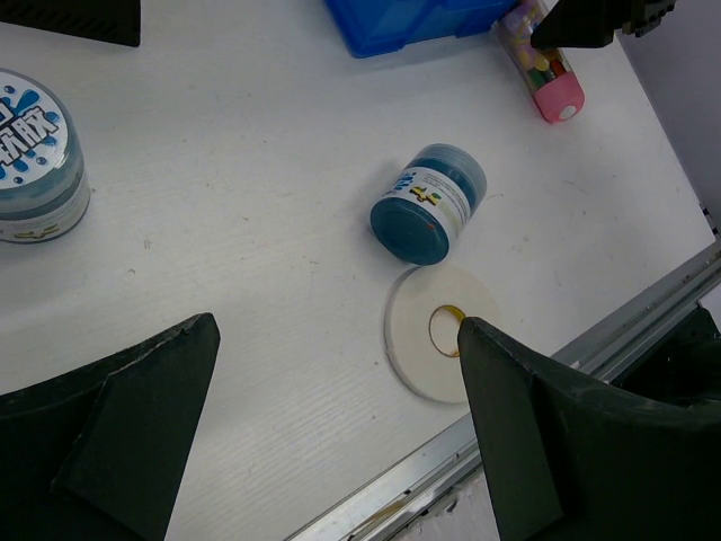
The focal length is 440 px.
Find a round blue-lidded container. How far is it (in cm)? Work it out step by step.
Location: (419, 219)
Opposite edges: (392, 252), (471, 157)
Size in pixels = sqrt((471 - 392)^2 + (252 - 157)^2) = 124 px
Real size: about 9.2 cm
Depth = focal length * real size / size in pixels = 440 * 9.2 / 124 = 32.6 cm
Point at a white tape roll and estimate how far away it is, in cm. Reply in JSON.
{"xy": [446, 287], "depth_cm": 36.0}
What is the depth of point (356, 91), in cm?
37.8
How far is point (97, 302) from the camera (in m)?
0.258
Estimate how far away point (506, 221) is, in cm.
41.8
